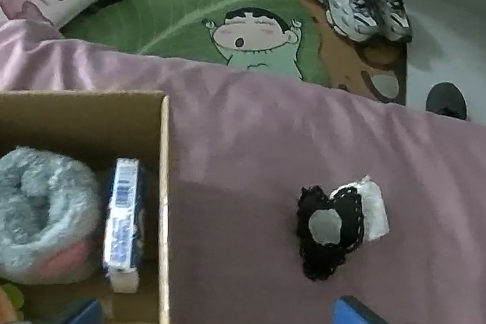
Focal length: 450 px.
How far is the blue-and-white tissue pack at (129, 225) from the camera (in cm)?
25.0
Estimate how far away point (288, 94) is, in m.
0.362
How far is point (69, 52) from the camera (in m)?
0.344
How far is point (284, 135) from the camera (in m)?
0.346
